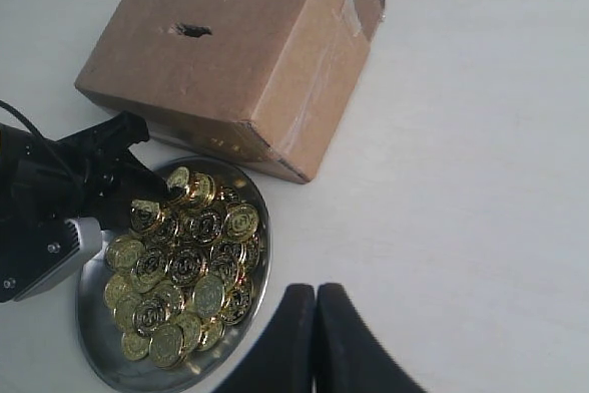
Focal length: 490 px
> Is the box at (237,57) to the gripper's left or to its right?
Left
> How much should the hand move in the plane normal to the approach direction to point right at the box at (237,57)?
0.050 metres to the left, 0.033 metres up
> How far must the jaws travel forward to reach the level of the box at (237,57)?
About 0.260 metres
